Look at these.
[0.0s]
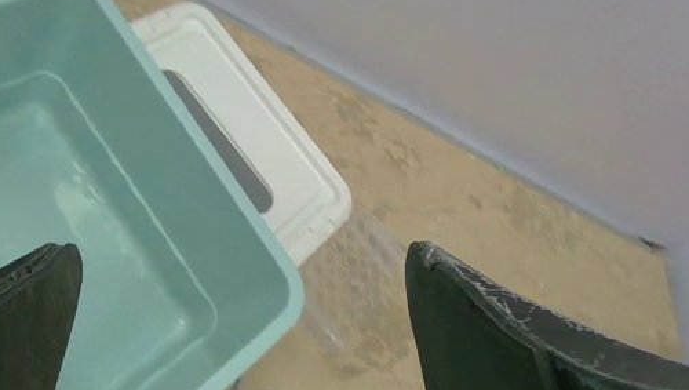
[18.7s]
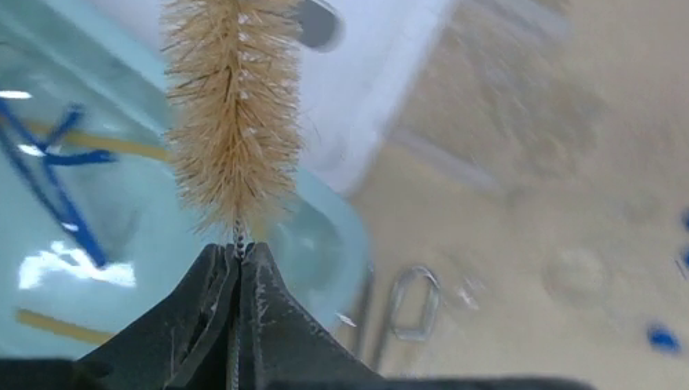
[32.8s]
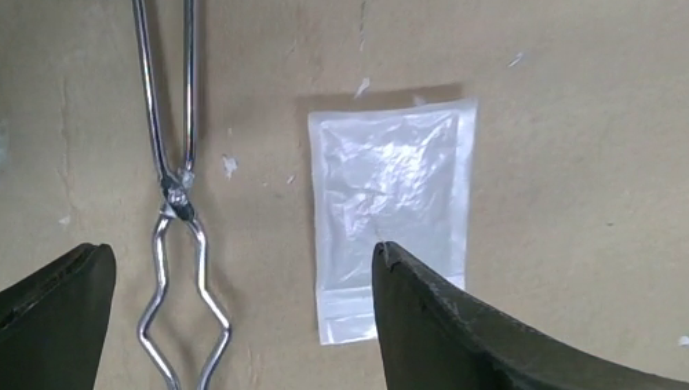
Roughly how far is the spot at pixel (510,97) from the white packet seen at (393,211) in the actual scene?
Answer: 59 millimetres
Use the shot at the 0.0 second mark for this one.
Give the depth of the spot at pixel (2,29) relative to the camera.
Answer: 369 millimetres
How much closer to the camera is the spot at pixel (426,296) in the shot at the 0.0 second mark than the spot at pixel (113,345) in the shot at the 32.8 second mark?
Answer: 98 millimetres
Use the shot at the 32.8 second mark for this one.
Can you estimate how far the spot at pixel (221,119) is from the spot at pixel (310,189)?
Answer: 42 millimetres
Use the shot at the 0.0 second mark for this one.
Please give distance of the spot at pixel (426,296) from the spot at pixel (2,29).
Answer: 368 millimetres
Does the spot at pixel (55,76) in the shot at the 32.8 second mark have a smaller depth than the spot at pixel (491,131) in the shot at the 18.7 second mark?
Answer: yes
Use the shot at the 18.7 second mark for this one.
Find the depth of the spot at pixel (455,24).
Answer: 443 millimetres
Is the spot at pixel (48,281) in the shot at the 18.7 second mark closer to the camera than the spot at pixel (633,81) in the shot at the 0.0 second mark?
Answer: yes
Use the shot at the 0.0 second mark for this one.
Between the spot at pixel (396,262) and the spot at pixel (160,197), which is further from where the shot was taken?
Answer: the spot at pixel (396,262)
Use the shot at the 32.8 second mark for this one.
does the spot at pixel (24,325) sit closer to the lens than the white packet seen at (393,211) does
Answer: yes
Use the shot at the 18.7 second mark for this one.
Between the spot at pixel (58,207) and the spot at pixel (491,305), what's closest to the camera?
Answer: the spot at pixel (58,207)
